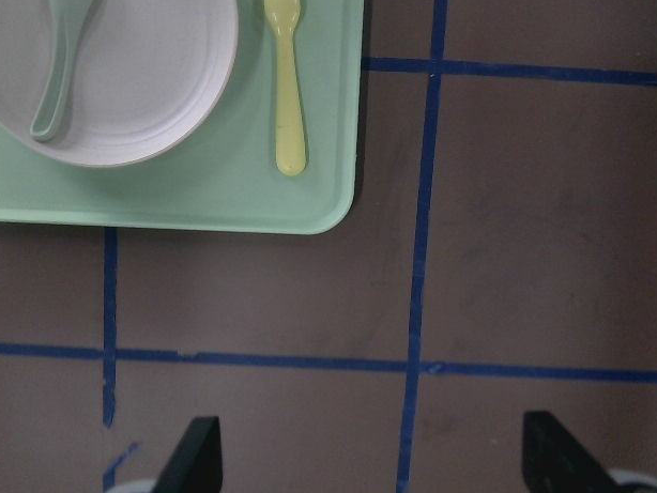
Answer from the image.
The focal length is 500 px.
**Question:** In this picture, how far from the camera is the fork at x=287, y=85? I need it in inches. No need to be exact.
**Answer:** approximately 15 in

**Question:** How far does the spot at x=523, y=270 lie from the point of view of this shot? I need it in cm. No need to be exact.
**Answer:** approximately 39 cm

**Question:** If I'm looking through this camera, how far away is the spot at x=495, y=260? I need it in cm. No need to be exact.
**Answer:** approximately 39 cm

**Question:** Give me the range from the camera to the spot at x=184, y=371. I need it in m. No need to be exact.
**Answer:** approximately 0.40 m

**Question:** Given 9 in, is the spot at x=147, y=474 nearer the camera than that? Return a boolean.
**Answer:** false

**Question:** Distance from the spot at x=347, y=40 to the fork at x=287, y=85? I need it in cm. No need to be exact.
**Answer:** approximately 6 cm

